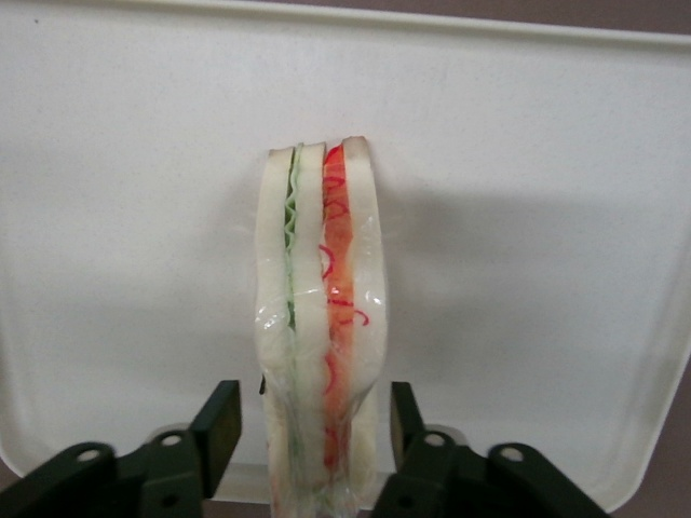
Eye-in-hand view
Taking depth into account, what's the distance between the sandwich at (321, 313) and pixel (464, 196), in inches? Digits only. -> 4.1
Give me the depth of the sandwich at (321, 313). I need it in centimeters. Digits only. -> 14.0
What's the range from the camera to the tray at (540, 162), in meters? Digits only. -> 0.197
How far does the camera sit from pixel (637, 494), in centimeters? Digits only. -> 26.3
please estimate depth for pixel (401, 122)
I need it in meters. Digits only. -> 0.192
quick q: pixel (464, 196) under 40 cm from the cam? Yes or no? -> yes
